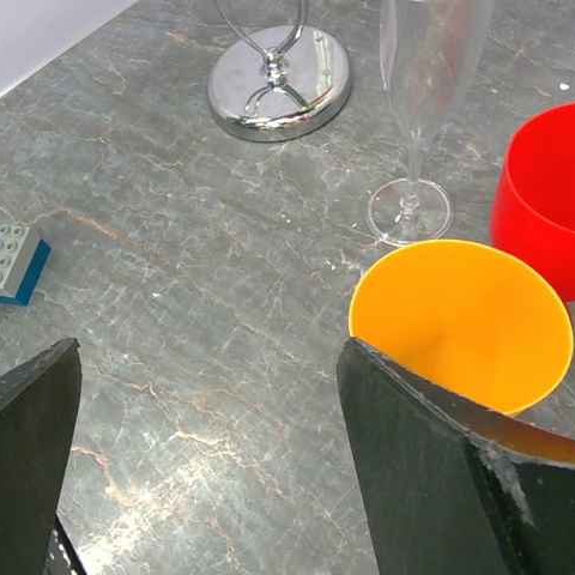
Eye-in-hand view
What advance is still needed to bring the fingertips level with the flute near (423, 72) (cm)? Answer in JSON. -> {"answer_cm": 18.6}
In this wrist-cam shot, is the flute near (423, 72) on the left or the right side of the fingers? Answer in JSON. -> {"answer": "right"}
